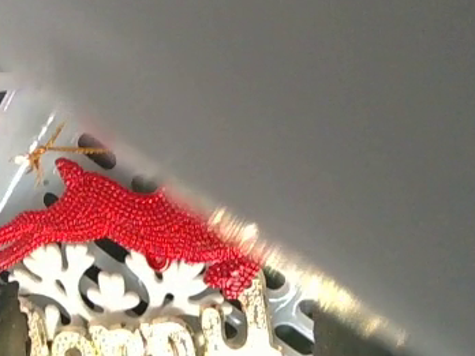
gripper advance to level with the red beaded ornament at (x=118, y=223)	27mm.
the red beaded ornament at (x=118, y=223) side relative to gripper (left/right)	Left.
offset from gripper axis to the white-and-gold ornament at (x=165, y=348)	2mm left / 29mm down.
